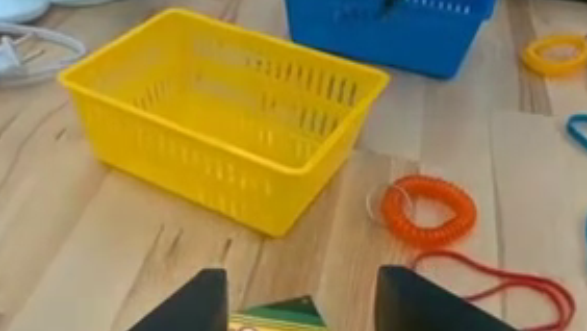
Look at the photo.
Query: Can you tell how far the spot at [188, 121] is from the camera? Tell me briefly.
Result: Roughly 0.432 m.
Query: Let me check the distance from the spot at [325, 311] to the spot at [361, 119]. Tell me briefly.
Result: ~0.109 m
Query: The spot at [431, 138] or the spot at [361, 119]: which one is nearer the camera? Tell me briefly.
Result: Going with the spot at [361, 119].
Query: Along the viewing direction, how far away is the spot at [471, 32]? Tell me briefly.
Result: It's roughly 0.471 m from the lens.
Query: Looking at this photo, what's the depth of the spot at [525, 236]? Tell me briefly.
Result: Its depth is about 0.374 m.
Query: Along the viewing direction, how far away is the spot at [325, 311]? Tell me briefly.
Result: Approximately 0.318 m.
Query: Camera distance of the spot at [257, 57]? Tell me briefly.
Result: About 0.414 m.
